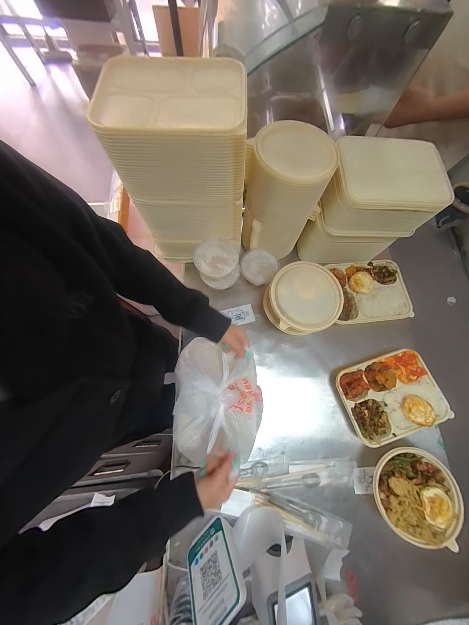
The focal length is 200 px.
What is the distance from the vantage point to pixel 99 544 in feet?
0.88

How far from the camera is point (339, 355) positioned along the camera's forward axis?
0.58m

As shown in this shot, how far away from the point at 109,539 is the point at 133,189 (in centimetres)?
57.9

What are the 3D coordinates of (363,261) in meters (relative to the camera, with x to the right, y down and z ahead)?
(0.397, -0.158, 0.615)

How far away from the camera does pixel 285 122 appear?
0.43 metres

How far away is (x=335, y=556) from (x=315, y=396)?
1.100ft

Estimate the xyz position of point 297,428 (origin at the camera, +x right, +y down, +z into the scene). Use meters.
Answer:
(0.169, 0.311, 0.536)

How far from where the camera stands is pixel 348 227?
19.51 inches

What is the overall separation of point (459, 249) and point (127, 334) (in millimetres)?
2324

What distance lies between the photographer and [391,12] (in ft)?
1.03

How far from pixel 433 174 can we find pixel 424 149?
2.66 inches

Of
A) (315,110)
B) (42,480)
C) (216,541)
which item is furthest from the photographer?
(315,110)

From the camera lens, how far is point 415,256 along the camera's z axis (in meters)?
1.80

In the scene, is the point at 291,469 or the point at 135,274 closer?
the point at 135,274

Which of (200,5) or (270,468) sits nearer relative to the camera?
(270,468)

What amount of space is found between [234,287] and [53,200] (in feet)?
1.59

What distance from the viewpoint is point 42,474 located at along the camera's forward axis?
18.8cm

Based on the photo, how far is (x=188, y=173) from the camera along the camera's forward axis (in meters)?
0.37

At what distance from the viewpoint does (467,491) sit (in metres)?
1.20

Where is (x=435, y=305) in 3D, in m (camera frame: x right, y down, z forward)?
(1.713, -0.062, 1.704)

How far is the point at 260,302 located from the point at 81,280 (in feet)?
1.61

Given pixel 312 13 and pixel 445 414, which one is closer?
pixel 312 13

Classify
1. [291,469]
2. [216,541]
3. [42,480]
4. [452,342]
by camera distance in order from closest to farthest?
[42,480], [216,541], [291,469], [452,342]
